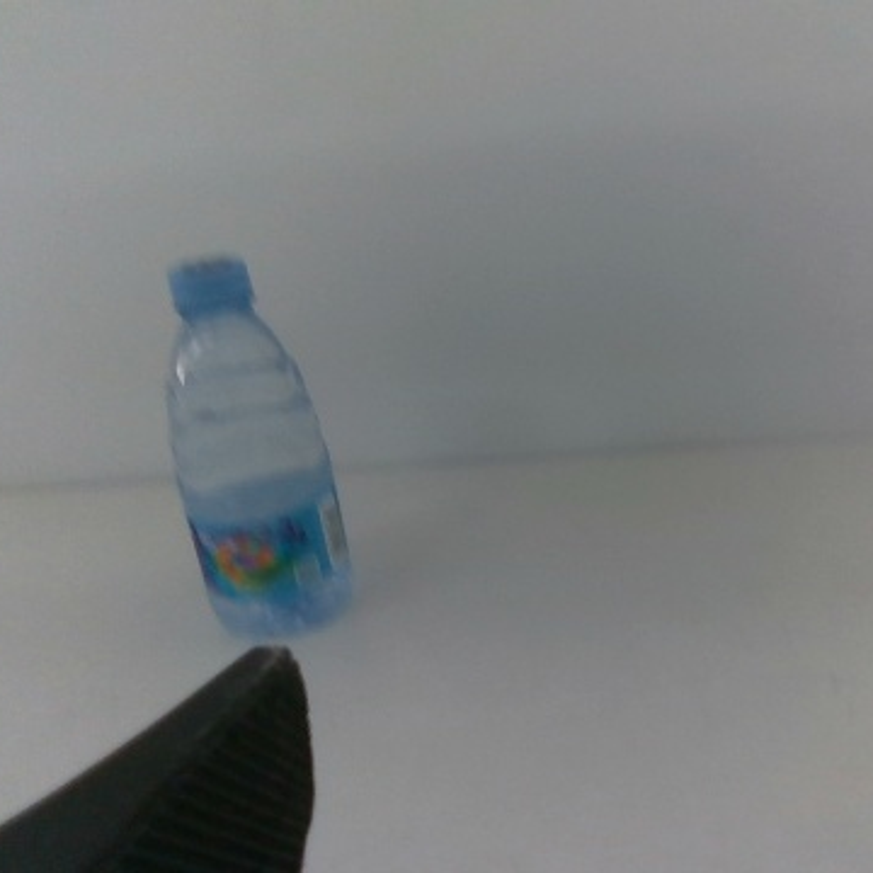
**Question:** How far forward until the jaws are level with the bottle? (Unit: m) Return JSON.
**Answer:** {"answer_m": 0.345}

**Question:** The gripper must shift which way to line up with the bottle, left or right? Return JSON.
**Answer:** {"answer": "left"}

